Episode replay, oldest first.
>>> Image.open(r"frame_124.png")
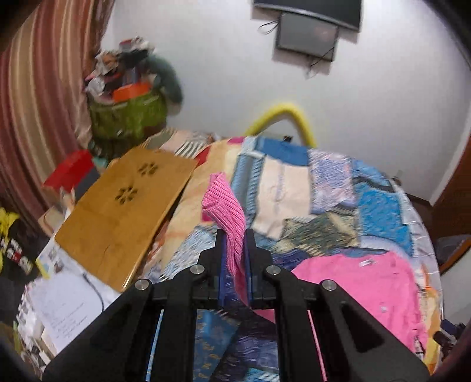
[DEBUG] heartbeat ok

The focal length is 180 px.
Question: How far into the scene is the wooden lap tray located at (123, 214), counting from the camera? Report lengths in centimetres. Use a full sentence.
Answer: The depth of the wooden lap tray located at (123, 214) is 43.8 cm.

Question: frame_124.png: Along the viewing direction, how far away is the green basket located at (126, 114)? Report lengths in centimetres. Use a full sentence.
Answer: The depth at the green basket located at (126, 114) is 99.2 cm.

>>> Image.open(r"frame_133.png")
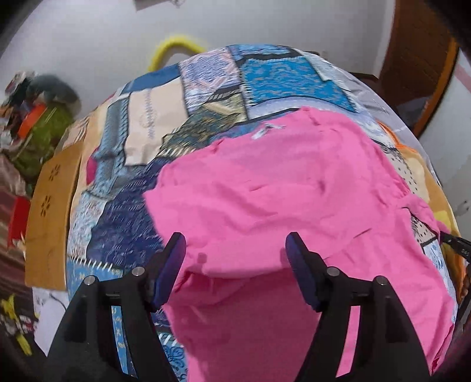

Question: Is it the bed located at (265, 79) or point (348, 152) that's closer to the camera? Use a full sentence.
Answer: Depth-wise, of the bed located at (265, 79) and point (348, 152), the nearer is point (348, 152).

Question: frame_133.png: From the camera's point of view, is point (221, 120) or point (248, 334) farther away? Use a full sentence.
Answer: Out of point (248, 334) and point (221, 120), the one further from the camera is point (221, 120).

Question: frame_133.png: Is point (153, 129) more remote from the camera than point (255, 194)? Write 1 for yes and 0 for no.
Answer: 1

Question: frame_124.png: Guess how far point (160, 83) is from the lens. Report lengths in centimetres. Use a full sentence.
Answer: The range from the camera to point (160, 83) is 109.4 cm.

